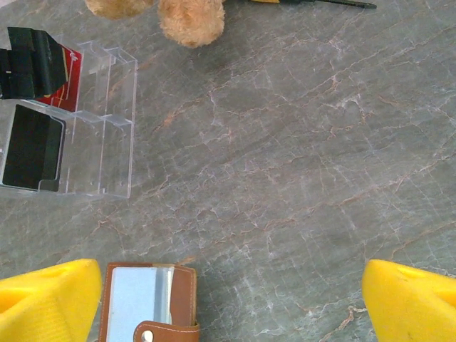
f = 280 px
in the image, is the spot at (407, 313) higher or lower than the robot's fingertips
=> The spot at (407, 313) is lower in the image.
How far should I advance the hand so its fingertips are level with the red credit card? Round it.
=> 26cm.
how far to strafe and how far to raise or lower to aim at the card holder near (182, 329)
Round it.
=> The offset is 4cm left and 13cm down.
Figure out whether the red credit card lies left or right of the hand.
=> It's left for the red credit card.
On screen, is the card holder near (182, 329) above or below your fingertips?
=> In the picture, the card holder near (182, 329) is below the fingertips.
